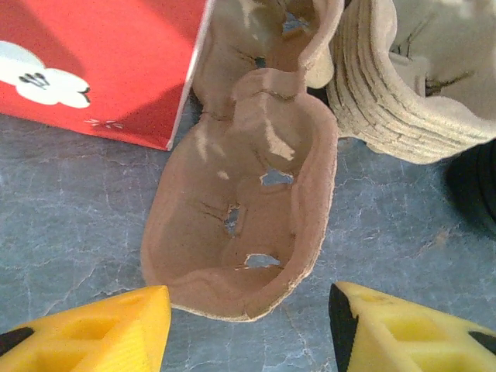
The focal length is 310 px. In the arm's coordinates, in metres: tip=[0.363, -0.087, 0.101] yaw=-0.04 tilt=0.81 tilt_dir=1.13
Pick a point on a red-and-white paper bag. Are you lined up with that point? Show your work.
Red-and-white paper bag: at (101, 62)
Spot straight below the gripper: (228, 295)
Error right in the image ≈ -0.051 m
Error up in the image ≈ 0.078 m
Image right, in the arm's axes = (cos(yaw), sin(yaw)) = (cos(-0.04), sin(-0.04)) = (0.999, -0.040)
Image up, in the arm's axes = (-sin(yaw), cos(yaw)) = (0.040, 0.999)
Move = error right × image right + error up × image up = -0.051 × (0.999, -0.040) + 0.078 × (0.040, 0.999) = (-0.048, 0.080) m
New position = tip + move = (0.363, -0.087) + (-0.048, 0.080) = (0.315, -0.007) m
Distance to move = √((-0.048)² + 0.080²) = 0.093 m
Lined up (within 0.02 m)? 0.093 ≥ 0.02, so no
